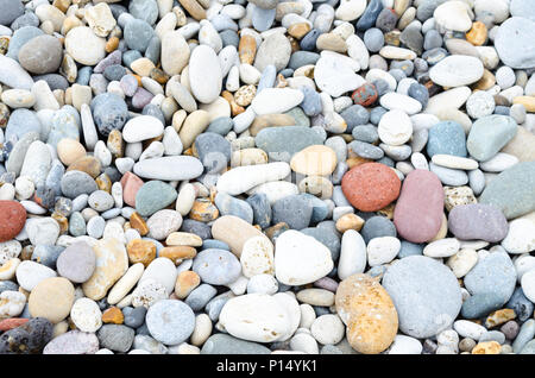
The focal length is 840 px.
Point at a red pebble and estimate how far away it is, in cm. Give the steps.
Position in the image: (371, 187)
Opposite edges: (342, 188), (400, 184)
Size in the image = sqrt((400 - 342)^2 + (188 - 184)^2) = 58 px
Actual size: about 4.8 cm
Distance from the camera = focal length * actual size / size in the image = 840 * 4.8 / 58 = 69.5 cm
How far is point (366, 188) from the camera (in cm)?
70.5
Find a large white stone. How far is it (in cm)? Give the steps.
Position in the image: (256, 317)
Opposite edges: (220, 314), (291, 322)
Size in the image = sqrt((291 - 220)^2 + (322 - 314)^2) = 71 px
Actual size: about 5.4 cm
Distance from the camera = focal length * actual size / size in the image = 840 * 5.4 / 71 = 63.9 cm
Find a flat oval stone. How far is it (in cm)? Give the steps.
Position in the image: (423, 295)
Opposite edges: (403, 258), (441, 331)
Size in the image = sqrt((441 - 403)^2 + (331 - 258)^2) = 82 px
Actual size: about 6.3 cm
Distance from the camera = focal length * actual size / size in the image = 840 * 6.3 / 82 = 64.5 cm
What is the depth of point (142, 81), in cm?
77.7
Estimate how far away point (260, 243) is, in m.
0.671
